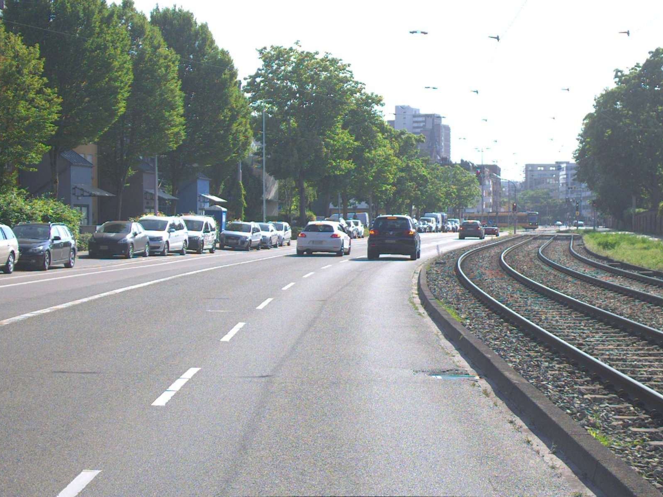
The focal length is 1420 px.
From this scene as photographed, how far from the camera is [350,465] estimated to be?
8659 millimetres

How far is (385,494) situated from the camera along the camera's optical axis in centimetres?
779

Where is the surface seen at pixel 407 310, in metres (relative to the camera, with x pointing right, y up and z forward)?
(1.25, -1.02, 23.21)

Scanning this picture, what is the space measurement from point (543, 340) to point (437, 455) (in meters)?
8.71

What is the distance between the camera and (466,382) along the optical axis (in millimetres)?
13363

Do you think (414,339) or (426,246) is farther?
(426,246)

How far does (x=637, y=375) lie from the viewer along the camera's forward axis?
14206mm

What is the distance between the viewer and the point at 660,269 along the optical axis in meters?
38.7

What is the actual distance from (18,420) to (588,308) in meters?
15.3

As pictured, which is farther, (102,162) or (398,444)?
(102,162)

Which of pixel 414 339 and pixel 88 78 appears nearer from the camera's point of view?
pixel 414 339

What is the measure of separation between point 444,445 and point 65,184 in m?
58.8

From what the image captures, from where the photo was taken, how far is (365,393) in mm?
12380

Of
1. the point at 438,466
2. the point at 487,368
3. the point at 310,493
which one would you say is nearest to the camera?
the point at 310,493

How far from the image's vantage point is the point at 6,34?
5549 cm

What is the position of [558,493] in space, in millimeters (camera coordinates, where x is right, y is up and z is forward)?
(1288, -1378, 8038)

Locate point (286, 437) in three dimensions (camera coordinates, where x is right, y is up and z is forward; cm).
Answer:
(-31, -129, 976)

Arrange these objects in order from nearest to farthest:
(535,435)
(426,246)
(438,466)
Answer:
(438,466) < (535,435) < (426,246)

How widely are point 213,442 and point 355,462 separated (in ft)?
3.93

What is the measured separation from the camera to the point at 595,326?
2038 cm

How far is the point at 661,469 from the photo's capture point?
8482mm

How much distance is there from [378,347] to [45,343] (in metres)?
3.86

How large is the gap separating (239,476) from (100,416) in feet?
9.16
